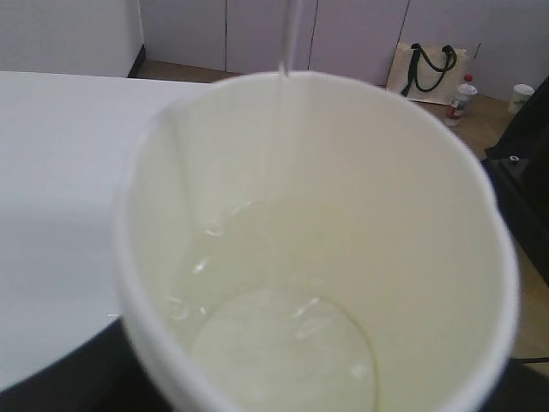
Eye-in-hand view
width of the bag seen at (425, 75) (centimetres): 33
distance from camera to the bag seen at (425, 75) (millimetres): 1973
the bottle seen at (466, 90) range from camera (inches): 74
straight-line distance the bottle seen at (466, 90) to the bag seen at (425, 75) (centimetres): 19
